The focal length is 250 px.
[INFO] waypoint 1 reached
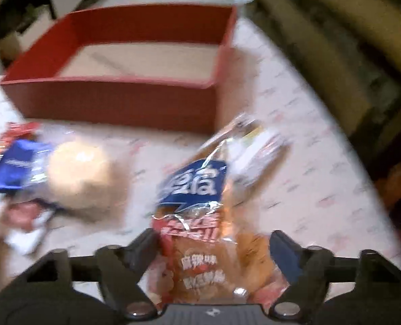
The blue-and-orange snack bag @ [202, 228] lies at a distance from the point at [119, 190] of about 129 mm.
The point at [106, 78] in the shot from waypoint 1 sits 210 mm from the camera.
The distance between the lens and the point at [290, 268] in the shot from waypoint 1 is 94 mm.
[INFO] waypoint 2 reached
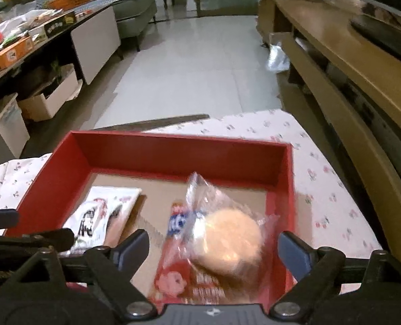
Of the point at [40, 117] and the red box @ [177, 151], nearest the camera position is the red box @ [177, 151].
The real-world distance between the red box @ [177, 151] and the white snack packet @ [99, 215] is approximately 114 mm.
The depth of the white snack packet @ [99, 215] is 245 mm.
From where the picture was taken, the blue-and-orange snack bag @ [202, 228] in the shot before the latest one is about 120 mm away.
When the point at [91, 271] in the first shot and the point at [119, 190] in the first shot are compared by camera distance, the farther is the point at [119, 190] in the first shot.
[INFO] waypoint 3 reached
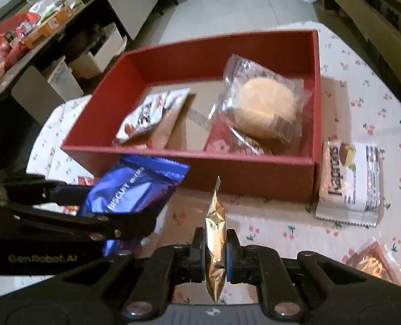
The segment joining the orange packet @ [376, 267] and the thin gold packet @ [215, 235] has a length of 128 mm.
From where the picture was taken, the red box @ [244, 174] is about 197 mm away.
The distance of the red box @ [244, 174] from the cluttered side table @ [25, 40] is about 849 mm.
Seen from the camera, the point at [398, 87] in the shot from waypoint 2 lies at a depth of 246 mm.
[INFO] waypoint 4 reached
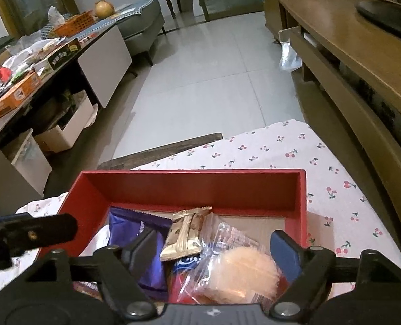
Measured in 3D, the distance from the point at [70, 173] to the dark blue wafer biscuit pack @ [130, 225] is 636 mm.
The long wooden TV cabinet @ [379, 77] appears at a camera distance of 220 mm.
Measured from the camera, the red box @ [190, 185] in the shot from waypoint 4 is 274 mm away.
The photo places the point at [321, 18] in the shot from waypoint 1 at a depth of 349 mm.
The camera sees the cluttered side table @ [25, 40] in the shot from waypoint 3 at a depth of 603 mm.
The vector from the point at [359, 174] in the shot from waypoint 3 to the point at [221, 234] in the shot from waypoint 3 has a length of 148 mm.
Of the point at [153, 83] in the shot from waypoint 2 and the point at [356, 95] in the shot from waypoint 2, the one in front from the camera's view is the point at [356, 95] in the shot from waypoint 2.
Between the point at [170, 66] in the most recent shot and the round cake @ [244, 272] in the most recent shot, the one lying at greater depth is the point at [170, 66] in the most recent shot.
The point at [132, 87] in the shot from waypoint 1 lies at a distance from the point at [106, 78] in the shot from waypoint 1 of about 28 mm.
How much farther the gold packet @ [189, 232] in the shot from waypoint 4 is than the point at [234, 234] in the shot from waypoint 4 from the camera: 53 mm.
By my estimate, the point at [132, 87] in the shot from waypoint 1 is 213 mm from the camera.
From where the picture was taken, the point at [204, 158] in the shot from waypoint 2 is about 290 mm away.
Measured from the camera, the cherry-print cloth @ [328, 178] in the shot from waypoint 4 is 287 mm away.
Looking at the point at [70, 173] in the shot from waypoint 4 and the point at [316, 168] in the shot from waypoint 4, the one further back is the point at [70, 173] in the shot from waypoint 4.
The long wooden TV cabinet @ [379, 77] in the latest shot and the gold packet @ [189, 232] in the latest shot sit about 278 mm from each other.
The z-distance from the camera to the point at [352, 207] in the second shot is 265 mm.
